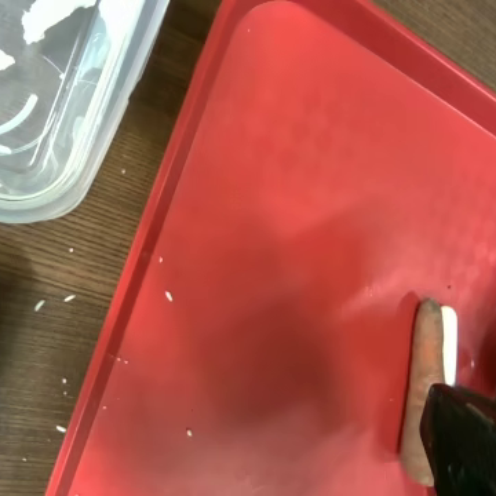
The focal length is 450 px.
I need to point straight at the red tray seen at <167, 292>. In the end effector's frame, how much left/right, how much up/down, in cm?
left 2.1 centimetres, down 5.3 centimetres
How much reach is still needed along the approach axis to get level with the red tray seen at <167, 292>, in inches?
~5.2 inches
